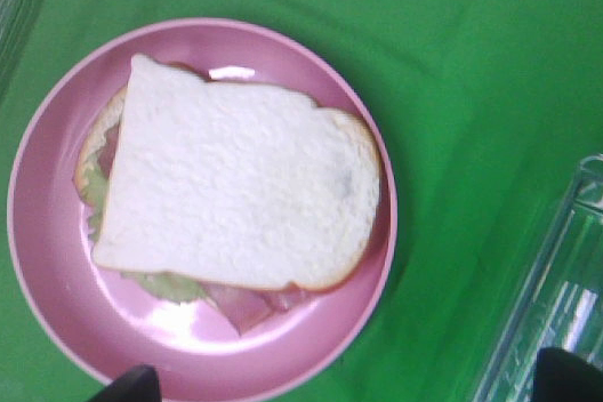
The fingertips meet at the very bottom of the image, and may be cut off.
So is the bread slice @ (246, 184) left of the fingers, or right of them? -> Going by the photo, left.
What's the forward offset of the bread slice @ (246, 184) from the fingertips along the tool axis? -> Looks like 17.3 cm.
